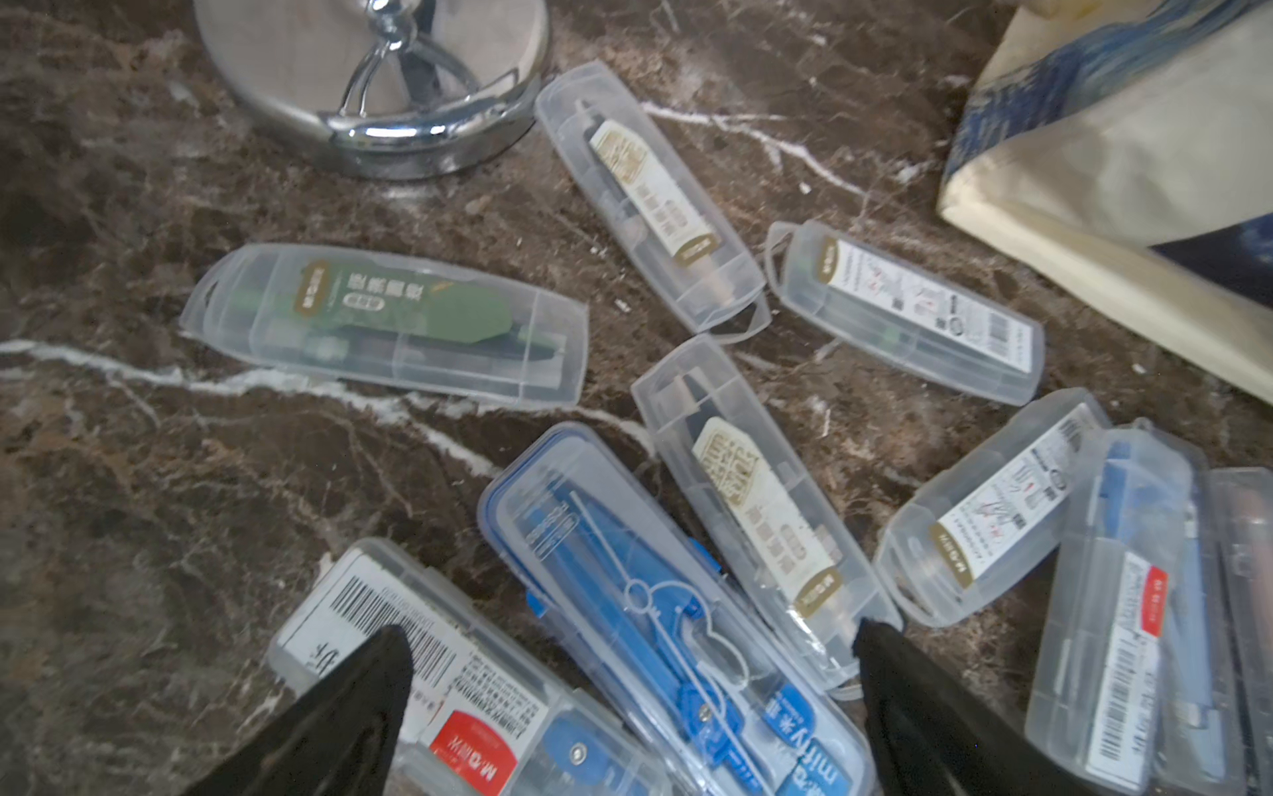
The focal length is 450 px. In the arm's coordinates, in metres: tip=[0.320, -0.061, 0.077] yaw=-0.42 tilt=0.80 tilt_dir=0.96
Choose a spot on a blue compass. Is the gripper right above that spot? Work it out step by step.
Blue compass: at (660, 619)
Going straight down, the gripper lands at: (599, 614)
Error right in the image ~ 0.021 m
Error up in the image ~ -0.003 m
Image right, in the arm's axes = (cos(yaw), sin(yaw)) = (cos(-0.42), sin(-0.42)) = (0.913, -0.408)
Image up, in the arm's axes = (-sin(yaw), cos(yaw)) = (0.408, 0.913)
Move = error right * image right + error up * image up = 0.021 * (0.913, -0.408) + (-0.003) * (0.408, 0.913) = (0.018, -0.011) m
New position = tip + move = (0.320, -0.061) + (0.018, -0.011) = (0.338, -0.072) m
Length of the move = sqrt(0.018**2 + (-0.011)**2) = 0.021 m
Lined up (within 0.02 m)? 0.021 >= 0.02, so no
